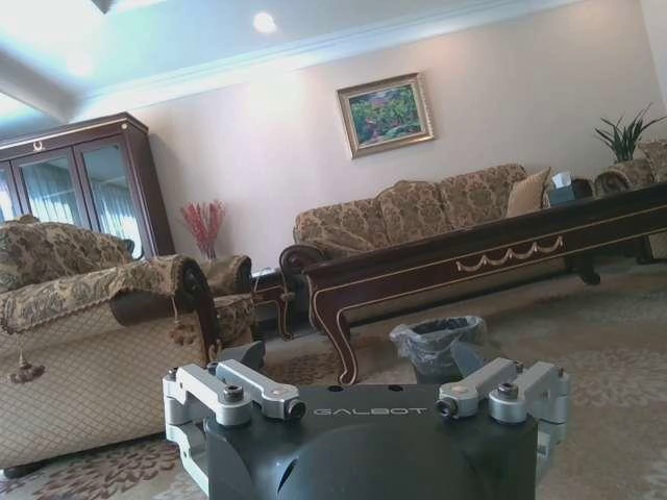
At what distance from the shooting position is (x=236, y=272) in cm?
221.7

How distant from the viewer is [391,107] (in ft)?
12.268

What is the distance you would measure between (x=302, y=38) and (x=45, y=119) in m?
2.355

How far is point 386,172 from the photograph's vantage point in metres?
3.750

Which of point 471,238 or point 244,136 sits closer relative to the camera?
point 471,238

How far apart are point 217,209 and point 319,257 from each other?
1368 millimetres

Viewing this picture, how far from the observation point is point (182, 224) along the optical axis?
372.1 cm

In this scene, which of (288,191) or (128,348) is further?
(288,191)

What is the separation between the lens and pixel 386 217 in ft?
11.345

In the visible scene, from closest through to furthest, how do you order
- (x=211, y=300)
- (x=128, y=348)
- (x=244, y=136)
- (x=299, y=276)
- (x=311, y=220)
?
(x=128, y=348) → (x=211, y=300) → (x=299, y=276) → (x=311, y=220) → (x=244, y=136)

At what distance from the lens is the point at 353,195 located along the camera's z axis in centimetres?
374.5

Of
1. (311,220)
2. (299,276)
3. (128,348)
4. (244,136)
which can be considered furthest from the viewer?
(244,136)

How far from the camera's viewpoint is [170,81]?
370.6cm

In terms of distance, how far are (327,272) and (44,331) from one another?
991 millimetres

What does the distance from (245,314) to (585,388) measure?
1368 mm

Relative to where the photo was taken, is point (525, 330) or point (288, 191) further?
point (288, 191)

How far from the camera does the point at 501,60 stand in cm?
375.6

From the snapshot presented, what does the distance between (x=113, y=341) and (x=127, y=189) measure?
228.1 centimetres

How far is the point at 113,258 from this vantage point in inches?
82.59

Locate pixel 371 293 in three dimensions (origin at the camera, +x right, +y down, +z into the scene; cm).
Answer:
(14.4, 15.1, 164.9)

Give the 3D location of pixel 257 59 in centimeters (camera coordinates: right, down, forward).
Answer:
(-70.4, -177.9, 370.8)

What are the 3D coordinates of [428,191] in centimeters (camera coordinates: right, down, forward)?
(79.3, -54.8, 348.9)

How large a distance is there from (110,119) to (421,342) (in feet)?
10.683
